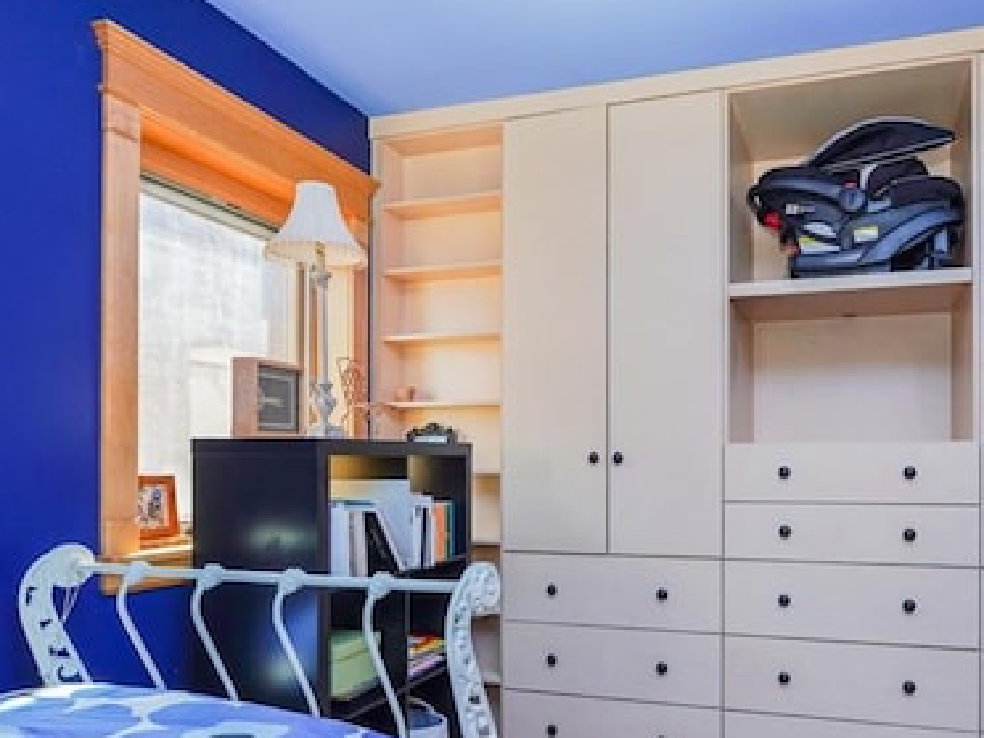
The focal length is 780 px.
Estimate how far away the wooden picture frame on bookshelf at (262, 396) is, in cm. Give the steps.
Edges: (266, 357), (266, 435)
Actual span: about 22.6 cm
Span in the image = 435 - 357 = 78 px
Distance = focal length * actual span / span in the image = 780 * 22.6 / 78 = 226.0 cm
